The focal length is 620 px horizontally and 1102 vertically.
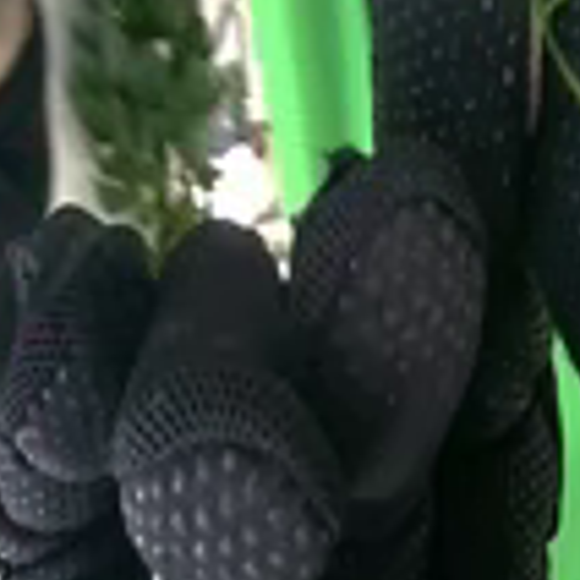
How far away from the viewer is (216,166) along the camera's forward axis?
125.33 inches

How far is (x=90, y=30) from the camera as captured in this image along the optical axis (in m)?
3.131

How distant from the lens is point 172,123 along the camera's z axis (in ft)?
9.858

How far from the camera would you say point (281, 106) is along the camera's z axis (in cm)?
141.7

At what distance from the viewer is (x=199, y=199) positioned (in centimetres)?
318.7

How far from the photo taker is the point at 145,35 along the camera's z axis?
3004 mm

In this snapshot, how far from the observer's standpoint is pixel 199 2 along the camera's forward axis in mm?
3025

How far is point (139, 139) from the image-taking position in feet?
9.855
